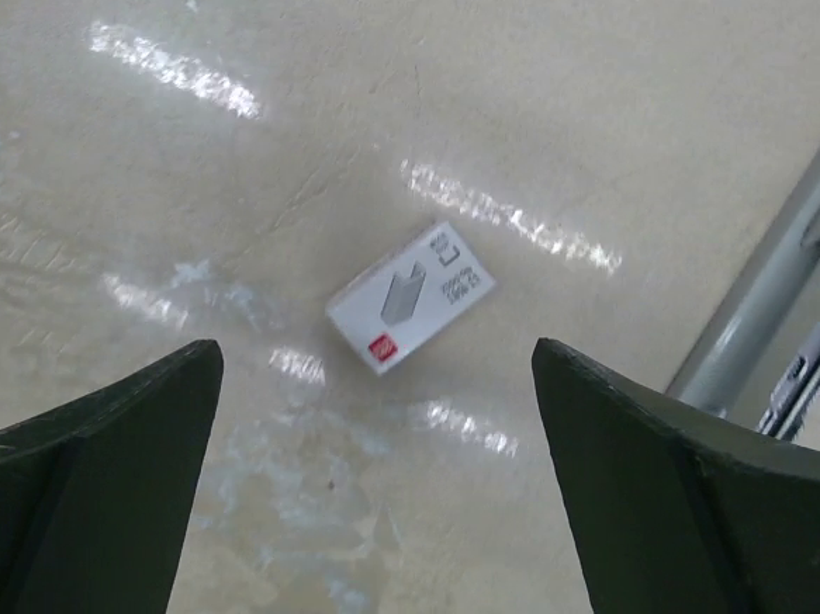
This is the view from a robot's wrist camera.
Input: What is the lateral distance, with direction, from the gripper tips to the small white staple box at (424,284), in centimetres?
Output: right 1.6 centimetres
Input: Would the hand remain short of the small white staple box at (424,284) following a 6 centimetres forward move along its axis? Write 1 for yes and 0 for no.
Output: 0
